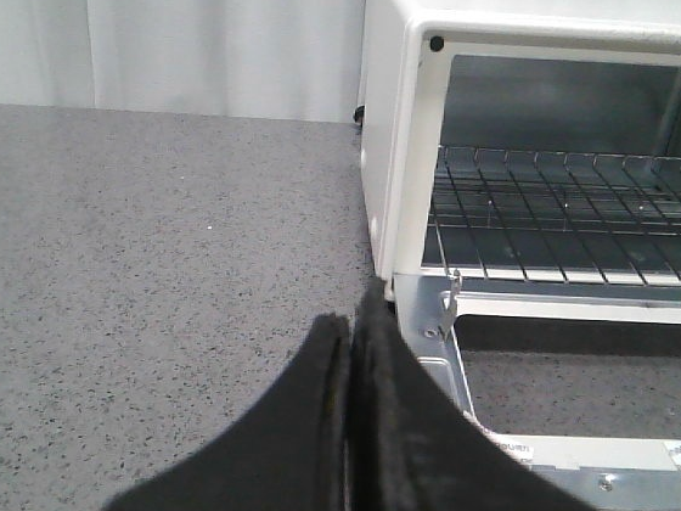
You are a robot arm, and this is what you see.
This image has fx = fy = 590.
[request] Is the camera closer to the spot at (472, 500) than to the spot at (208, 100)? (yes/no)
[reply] yes
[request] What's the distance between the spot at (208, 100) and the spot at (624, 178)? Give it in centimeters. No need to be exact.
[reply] about 48 cm
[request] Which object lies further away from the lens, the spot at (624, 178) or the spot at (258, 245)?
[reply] the spot at (624, 178)
